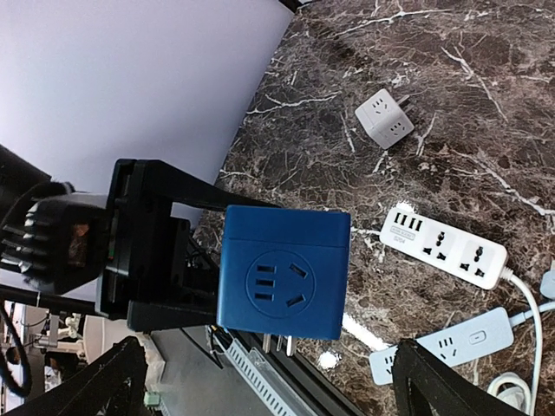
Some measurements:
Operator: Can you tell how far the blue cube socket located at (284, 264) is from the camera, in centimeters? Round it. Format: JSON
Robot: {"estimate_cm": 13}
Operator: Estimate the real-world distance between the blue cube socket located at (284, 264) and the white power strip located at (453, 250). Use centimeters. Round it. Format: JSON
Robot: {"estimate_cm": 25}
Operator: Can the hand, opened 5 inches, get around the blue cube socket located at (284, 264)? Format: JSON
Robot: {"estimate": true}
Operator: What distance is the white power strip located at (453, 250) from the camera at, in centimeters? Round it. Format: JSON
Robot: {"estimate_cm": 28}
